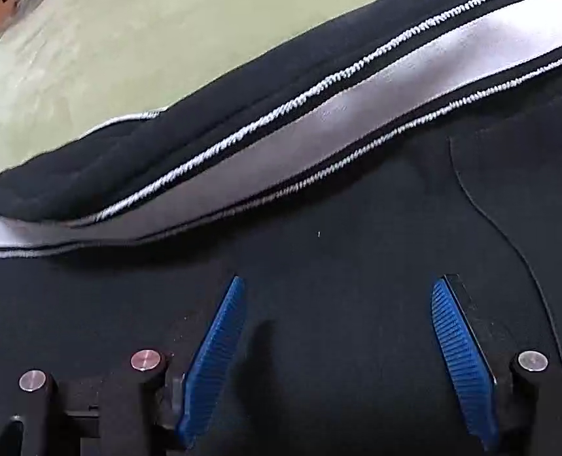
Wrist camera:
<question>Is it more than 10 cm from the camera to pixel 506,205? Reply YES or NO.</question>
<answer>YES</answer>
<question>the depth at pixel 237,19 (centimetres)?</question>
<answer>35.5 cm</answer>
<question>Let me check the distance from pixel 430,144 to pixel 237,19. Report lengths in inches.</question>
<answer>10.6 in</answer>
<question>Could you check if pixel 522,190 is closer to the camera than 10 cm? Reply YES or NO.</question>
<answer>NO</answer>
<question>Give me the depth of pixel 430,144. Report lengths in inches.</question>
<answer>6.9 in</answer>
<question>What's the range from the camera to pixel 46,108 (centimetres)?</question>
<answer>40.0 cm</answer>
